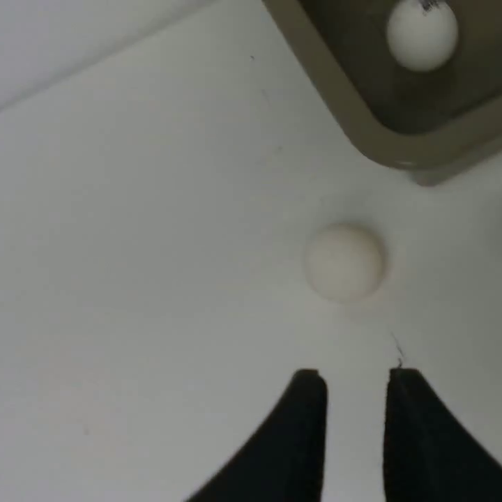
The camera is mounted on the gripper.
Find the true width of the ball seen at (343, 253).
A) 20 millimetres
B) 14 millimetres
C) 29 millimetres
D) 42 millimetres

D) 42 millimetres

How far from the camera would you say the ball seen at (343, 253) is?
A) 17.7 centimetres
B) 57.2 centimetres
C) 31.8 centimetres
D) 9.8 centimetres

C) 31.8 centimetres

